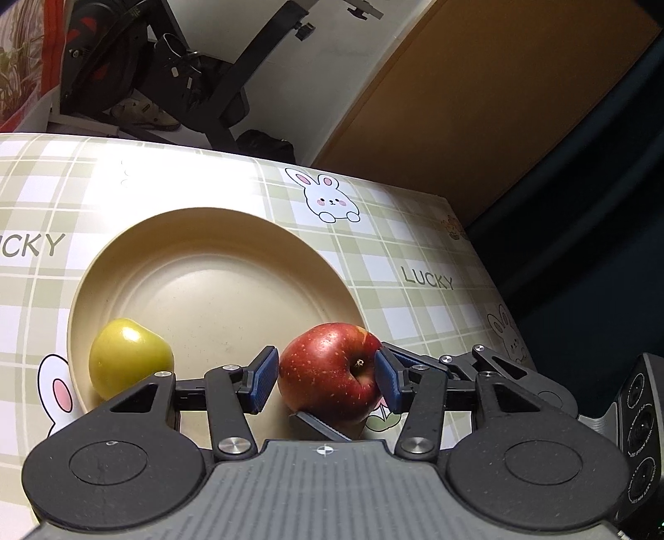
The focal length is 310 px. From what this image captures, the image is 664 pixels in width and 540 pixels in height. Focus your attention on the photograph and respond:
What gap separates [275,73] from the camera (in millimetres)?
931

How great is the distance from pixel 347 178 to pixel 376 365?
1.028 ft

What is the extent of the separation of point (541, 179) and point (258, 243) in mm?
505

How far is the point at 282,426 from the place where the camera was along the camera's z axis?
0.177 meters

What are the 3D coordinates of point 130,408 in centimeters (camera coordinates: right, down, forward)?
(-5.7, 3.7, 7.3)

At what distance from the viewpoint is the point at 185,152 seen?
0.897 feet

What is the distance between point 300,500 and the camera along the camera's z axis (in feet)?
0.143

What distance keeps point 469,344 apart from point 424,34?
1.406 ft

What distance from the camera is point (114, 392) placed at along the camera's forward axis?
0.374 feet

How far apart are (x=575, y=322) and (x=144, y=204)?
0.570 m

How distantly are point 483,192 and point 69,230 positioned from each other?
0.606 meters

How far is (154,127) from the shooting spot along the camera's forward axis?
902 mm

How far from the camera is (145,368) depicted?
120 millimetres

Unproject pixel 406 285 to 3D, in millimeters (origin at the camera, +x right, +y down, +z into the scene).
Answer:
(87, 5, 322)

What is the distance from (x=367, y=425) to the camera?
0.691 feet

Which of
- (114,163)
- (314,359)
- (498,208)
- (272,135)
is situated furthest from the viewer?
(272,135)

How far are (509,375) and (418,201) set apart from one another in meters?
0.361

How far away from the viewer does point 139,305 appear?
6.60 inches

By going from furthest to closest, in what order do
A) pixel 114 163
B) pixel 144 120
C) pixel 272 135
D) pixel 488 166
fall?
pixel 272 135
pixel 144 120
pixel 488 166
pixel 114 163

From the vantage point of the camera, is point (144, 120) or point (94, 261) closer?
point (94, 261)

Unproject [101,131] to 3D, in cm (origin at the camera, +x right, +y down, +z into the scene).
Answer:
(-77.3, -51.5, 77.5)

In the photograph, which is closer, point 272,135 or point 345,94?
point 345,94

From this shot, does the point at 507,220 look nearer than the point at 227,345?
No
